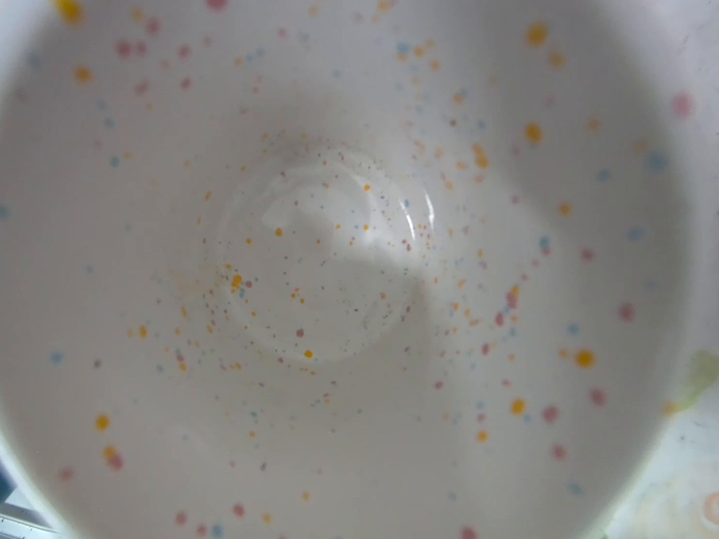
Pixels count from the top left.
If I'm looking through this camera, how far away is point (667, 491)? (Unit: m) 0.200 m
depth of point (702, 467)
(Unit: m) 0.201 m
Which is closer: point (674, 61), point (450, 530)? point (450, 530)
